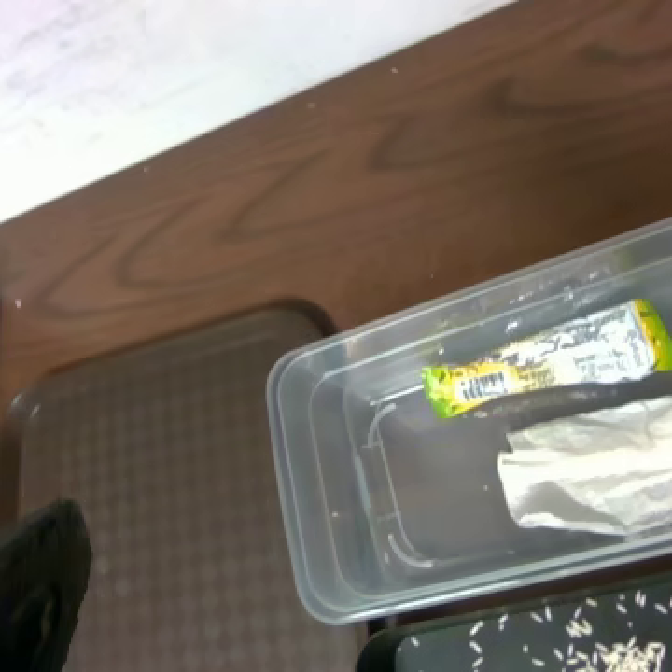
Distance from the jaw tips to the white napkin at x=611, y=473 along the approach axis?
Counting only the direction the gripper points, the white napkin at x=611, y=473 is ahead of the jaw tips by 18.9 cm.
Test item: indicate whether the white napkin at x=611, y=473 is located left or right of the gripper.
To line up with the white napkin at x=611, y=473, the gripper must shift right.
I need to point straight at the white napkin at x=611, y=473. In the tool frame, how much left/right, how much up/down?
Aligning the claw with the white napkin at x=611, y=473 in the end effector's frame takes 12.2 cm to the right and 12.9 cm down.
